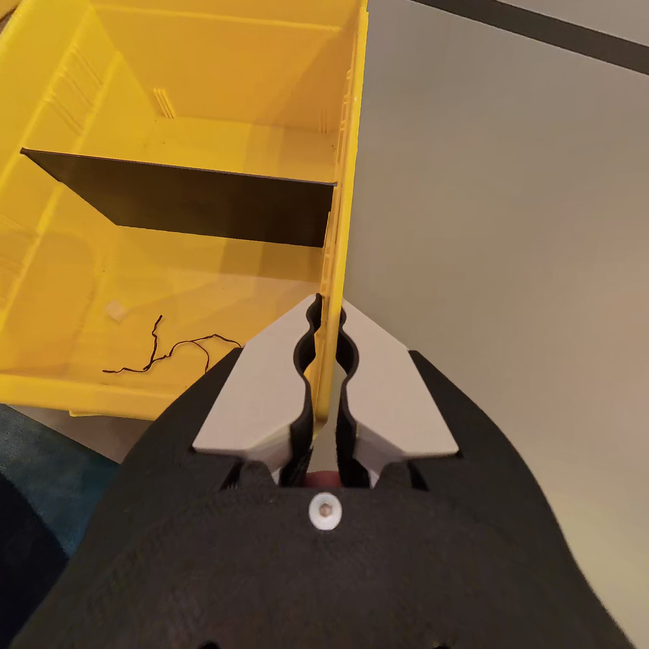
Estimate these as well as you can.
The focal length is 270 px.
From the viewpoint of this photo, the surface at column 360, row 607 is 0.039 metres away.
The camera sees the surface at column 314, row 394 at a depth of 0.127 metres.
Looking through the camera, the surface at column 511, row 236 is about 0.247 metres away.
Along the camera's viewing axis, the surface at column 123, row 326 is 0.211 metres out.
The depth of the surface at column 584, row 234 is 0.248 metres.
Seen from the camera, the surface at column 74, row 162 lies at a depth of 0.168 metres.
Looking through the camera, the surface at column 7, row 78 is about 0.159 metres away.
